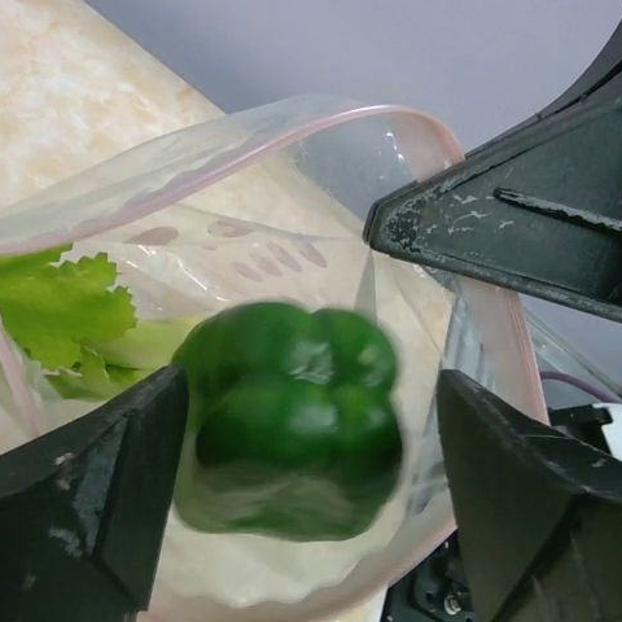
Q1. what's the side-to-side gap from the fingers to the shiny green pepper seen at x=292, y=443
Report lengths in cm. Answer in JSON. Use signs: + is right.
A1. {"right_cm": -0.3}

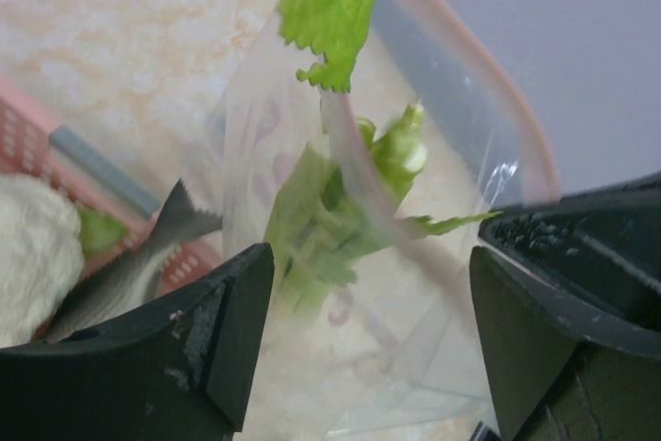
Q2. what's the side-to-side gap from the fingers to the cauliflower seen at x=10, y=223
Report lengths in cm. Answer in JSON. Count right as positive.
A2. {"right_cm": -20.2}

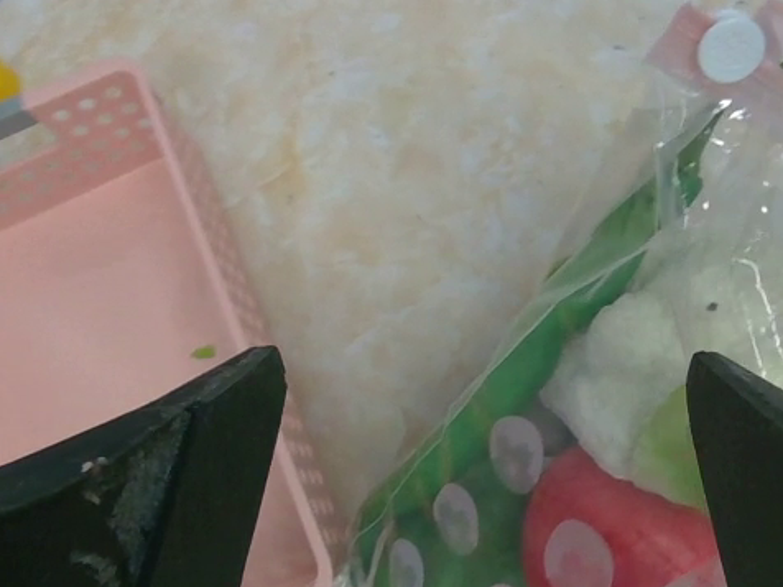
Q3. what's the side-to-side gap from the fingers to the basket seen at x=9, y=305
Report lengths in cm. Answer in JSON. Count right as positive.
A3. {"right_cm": -28.5}

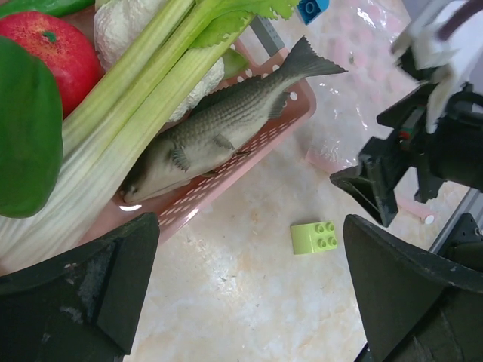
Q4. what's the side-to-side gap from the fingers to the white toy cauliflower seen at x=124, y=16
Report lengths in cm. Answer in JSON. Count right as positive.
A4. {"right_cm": -8.5}

